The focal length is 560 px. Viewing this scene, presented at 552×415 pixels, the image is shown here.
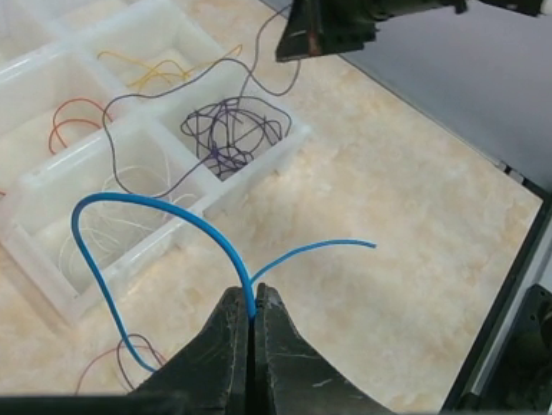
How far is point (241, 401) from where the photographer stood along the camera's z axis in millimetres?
79

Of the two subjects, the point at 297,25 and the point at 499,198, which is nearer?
the point at 297,25

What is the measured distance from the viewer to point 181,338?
551 mm

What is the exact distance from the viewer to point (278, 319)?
0.12m

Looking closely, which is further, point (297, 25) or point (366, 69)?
point (366, 69)

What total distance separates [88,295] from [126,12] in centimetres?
34.1

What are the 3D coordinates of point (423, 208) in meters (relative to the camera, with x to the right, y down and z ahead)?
(0.187, 0.003, 0.721)

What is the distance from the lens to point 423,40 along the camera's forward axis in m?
0.81

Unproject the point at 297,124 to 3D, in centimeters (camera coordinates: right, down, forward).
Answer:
(2.5, -9.7, 66.8)

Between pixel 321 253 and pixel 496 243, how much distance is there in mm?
242

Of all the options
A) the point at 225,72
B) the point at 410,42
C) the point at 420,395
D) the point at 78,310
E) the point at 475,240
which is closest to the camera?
the point at 78,310

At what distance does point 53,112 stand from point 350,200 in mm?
365

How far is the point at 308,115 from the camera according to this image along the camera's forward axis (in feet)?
2.46

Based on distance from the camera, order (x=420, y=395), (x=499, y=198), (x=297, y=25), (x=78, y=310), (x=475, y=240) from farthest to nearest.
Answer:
1. (x=499, y=198)
2. (x=475, y=240)
3. (x=420, y=395)
4. (x=297, y=25)
5. (x=78, y=310)

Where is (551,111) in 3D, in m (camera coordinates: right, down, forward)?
(0.373, -0.130, 0.778)

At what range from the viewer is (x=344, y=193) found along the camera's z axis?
70.0cm

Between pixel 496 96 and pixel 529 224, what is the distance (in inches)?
7.39

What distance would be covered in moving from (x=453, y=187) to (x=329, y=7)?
13.84 inches

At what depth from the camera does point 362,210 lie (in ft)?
2.28

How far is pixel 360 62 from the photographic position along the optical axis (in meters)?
0.86

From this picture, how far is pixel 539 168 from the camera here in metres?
0.84

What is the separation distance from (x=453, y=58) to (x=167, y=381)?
2.646 ft

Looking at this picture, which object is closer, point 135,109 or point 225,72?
point 135,109
